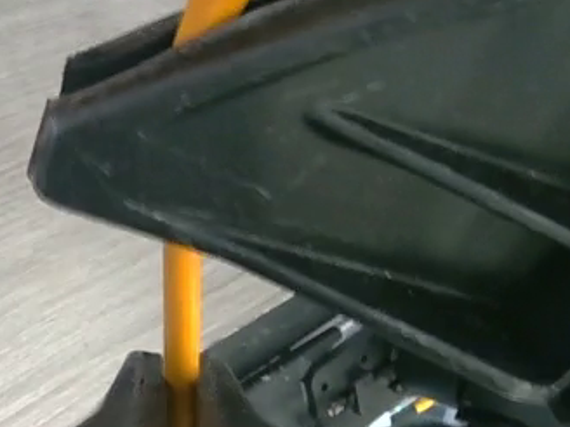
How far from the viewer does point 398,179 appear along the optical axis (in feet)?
0.308

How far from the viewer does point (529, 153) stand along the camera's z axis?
9.5 centimetres

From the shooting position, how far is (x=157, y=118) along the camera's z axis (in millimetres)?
85

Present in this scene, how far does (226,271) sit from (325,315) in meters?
0.106

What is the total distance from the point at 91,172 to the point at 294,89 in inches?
1.11

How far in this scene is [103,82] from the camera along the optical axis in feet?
0.293

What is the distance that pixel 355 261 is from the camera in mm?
102

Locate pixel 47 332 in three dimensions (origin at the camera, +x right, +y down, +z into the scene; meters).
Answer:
(-0.118, 0.059, 0.324)

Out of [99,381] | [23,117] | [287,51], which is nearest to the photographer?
[287,51]

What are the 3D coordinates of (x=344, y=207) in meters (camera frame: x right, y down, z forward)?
(0.008, -0.001, 0.096)

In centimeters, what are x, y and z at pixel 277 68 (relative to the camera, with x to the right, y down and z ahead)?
(-0.1, -1.7, 8.3)

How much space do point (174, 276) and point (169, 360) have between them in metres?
0.018

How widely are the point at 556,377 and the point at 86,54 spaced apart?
82mm

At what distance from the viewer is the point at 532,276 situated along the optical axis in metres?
0.107

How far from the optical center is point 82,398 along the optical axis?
0.341 metres

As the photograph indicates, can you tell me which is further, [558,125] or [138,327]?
[138,327]

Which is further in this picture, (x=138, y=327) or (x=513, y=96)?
(x=138, y=327)

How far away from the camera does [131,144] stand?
0.086 metres

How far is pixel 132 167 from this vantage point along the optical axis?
8.9 centimetres

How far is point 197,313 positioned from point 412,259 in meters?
0.038

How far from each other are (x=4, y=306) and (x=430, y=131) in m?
0.270

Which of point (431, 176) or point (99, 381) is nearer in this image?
point (431, 176)

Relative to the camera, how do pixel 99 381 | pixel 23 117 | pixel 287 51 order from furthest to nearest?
pixel 99 381 > pixel 23 117 > pixel 287 51
